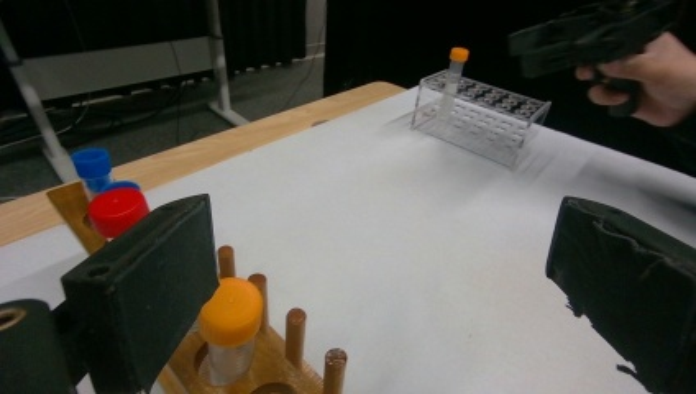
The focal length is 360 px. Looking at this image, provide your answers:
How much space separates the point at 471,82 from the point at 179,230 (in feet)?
1.687

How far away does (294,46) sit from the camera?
2.594 metres

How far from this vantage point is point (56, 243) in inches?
11.54

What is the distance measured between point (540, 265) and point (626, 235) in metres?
0.287

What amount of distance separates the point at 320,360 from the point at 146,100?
211.0cm

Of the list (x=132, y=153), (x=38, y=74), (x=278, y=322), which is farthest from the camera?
(x=132, y=153)

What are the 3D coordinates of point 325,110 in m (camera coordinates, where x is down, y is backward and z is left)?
(-0.146, -0.601, 0.037)

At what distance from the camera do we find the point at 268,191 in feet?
1.237

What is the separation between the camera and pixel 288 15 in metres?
2.415

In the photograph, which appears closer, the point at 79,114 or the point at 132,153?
the point at 132,153

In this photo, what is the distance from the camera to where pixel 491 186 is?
42.3cm

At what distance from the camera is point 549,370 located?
243 millimetres

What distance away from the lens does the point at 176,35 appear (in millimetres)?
1920

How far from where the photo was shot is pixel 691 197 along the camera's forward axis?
439 millimetres

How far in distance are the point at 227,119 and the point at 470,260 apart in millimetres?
1712

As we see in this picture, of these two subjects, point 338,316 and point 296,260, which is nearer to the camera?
point 338,316

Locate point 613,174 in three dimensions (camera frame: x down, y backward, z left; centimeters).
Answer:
(-3.0, -46.8, -35.1)

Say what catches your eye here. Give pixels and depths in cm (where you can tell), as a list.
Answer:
- orange-capped vial (228, 329)
- red cap (115, 212): 13.9 cm
